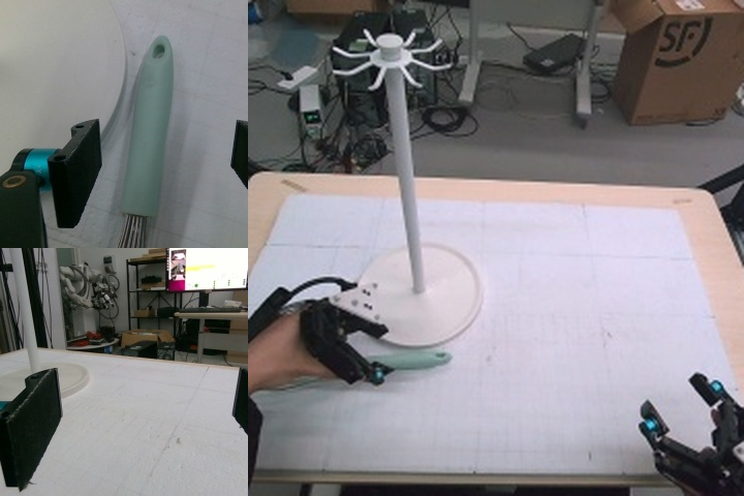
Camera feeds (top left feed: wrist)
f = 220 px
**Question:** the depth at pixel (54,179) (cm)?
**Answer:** 7.0 centimeters

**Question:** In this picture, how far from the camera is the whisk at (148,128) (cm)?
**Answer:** 14.1 centimeters

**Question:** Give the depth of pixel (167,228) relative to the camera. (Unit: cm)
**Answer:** 13.9 centimeters

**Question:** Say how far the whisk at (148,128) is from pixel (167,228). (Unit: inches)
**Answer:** 2.5 inches

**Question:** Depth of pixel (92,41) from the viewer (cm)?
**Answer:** 16.8 centimeters

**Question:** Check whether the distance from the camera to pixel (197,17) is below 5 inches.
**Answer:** no

